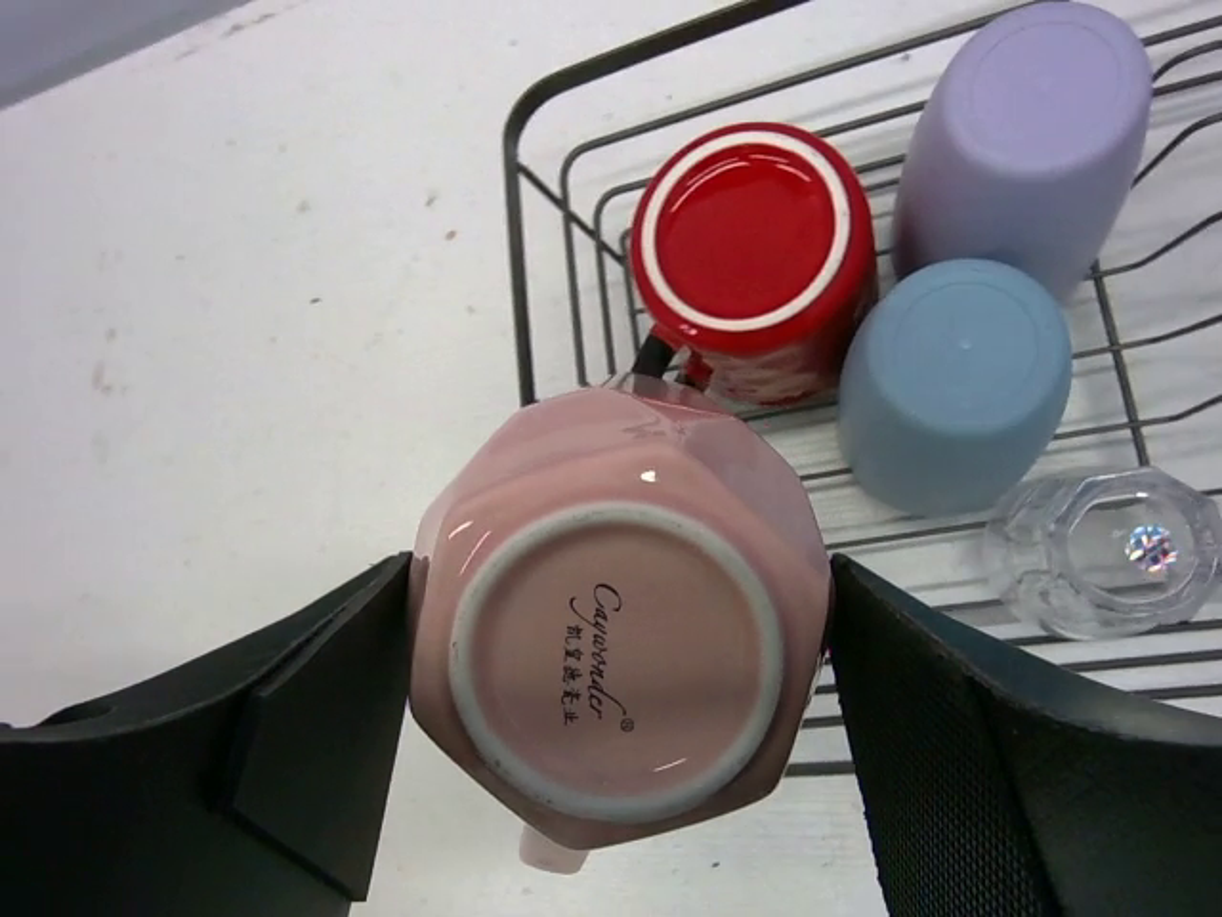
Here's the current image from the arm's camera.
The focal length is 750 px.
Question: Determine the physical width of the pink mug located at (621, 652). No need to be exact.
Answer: 3 in.

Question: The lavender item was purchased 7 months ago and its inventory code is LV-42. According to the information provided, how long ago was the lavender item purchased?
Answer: 7 months ago

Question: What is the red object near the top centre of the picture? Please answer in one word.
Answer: Mug

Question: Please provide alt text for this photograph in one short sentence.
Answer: A gripper holds an upside-down pink mug beside a wire rack of upturned drinkware.

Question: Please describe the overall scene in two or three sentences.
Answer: Two black gripper fingers hold an inverted pink mug above a white surface. Beside it, a dark wire rack holds an upturned red mug, a lavender cup, a light blue cup and a clear, faceted vessel. The left side of the white surface is largely empty, apart from small specks and marks.

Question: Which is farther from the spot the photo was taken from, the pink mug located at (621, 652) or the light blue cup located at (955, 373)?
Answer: The light blue cup.

